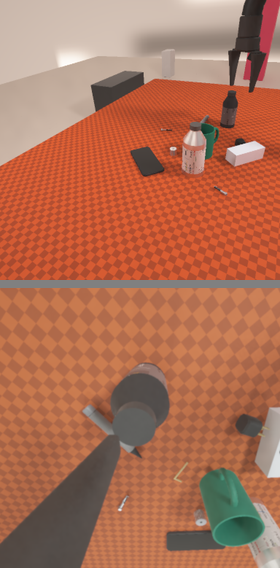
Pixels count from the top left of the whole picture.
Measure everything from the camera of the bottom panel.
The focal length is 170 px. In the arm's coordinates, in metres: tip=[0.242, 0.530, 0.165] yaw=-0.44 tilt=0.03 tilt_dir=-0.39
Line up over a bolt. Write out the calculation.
Bolt: pixel (123, 501)
Spot straight below the gripper: (175, 381)
Offset right in the picture ≈ -0.097 m
Offset up in the picture ≈ -0.241 m
Picture right, in the arm's axes = (cos(yaw), sin(yaw)) = (cos(-0.44), sin(-0.44)) = (0.905, -0.426)
Picture up, in the arm's axes = (-sin(yaw), cos(yaw)) = (0.426, 0.905)
Move = offset right × picture right + offset up × picture up = -0.097 × (0.905, -0.426) + (-0.241) × (0.426, 0.905) = (-0.190, -0.177) m
Goal = tip + move = (0.242, 0.530) + (-0.190, -0.177) = (0.052, 0.353) m
Length of the move = √((-0.190)² + (-0.177)²) = 0.260 m
Lined up before the move (within 0.02 m)? 0.260 ≥ 0.02, so no
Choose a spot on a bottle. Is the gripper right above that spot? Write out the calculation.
Bottle: pixel (137, 414)
Spot straight below the gripper: (175, 381)
Offset right in the picture ≈ -0.039 m
Offset up in the picture ≈ 0.010 m (measured parallel to the ground, though from here the point appears below the landing spot)
Picture right, in the arm's axes = (cos(yaw), sin(yaw)) = (cos(-0.44), sin(-0.44)) = (0.905, -0.426)
Picture up, in the arm's axes = (-sin(yaw), cos(yaw)) = (0.426, 0.905)
Move = offset right × picture right + offset up × picture up = -0.039 × (0.905, -0.426) + 0.010 × (0.426, 0.905) = (-0.031, 0.026) m
Goal = tip + move = (0.242, 0.530) + (-0.031, 0.026) = (0.211, 0.556) m
Length of the move = √((-0.031)² + 0.026²) = 0.040 m
Lined up (within 0.02 m)? 0.040 ≥ 0.02, so no
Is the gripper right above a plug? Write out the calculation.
Plug: pixel (249, 426)
Spot straight below the gripper: (175, 381)
Offset right in the picture ≈ 0.107 m
Offset up in the picture ≈ -0.057 m
Picture right, in the arm's axes = (cos(yaw), sin(yaw)) = (cos(-0.44), sin(-0.44)) = (0.905, -0.426)
Picture up, in the arm's axes = (-sin(yaw), cos(yaw)) = (0.426, 0.905)
Move = offset right × picture right + offset up × picture up = 0.107 × (0.905, -0.426) + (-0.057) × (0.426, 0.905) = (0.073, -0.097) m
Goal = tip + move = (0.242, 0.530) + (0.073, -0.097) = (0.315, 0.433) m
Length of the move = √(0.073² + (-0.097)²) = 0.121 m
Lined up (within 0.02 m)? 0.121 ≥ 0.02, so no
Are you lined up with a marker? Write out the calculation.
Marker: pixel (107, 427)
Spot straight below the gripper: (175, 381)
Offset right in the picture ≈ -0.104 m
Offset up in the picture ≈ -0.066 m
Picture right, in the arm's axes = (cos(yaw), sin(yaw)) = (cos(-0.44), sin(-0.44)) = (0.905, -0.426)
Picture up, in the arm's axes = (-sin(yaw), cos(yaw)) = (0.426, 0.905)
Move = offset right × picture right + offset up × picture up = -0.104 × (0.905, -0.426) + (-0.066) × (0.426, 0.905) = (-0.122, -0.015) m
Goal = tip + move = (0.242, 0.530) + (-0.122, -0.015) = (0.120, 0.515) m
Length of the move = √((-0.122)² + (-0.015)²) = 0.123 m
Lined up (within 0.02 m)? 0.123 ≥ 0.02, so no
